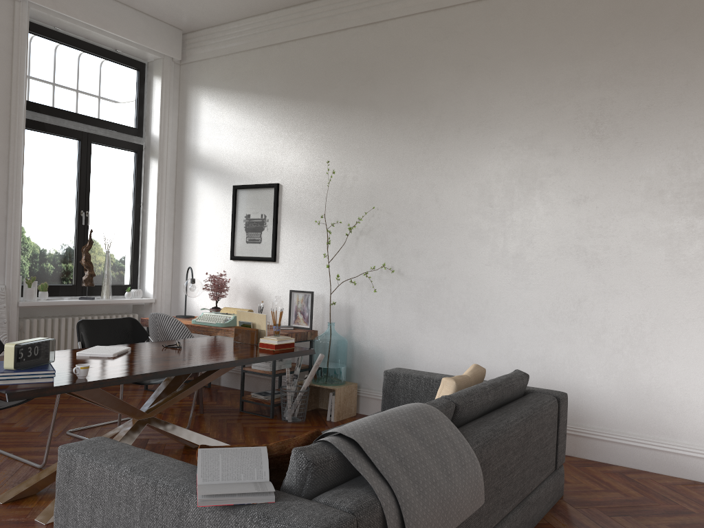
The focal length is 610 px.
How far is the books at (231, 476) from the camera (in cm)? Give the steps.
Edge pixels: (197, 488), (274, 489)
Real span ≈ 24.6 cm
Apparent span = √((274 − 197)² + (489 − 488)²) = 77 px
Depth = focal length × real span / apparent span = 610 × 24.6 / 77 = 194.9 cm
